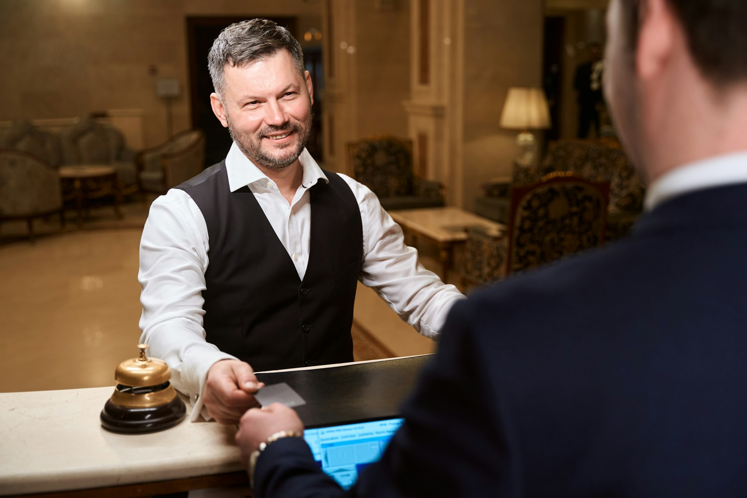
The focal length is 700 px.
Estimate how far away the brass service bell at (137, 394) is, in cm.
116.4
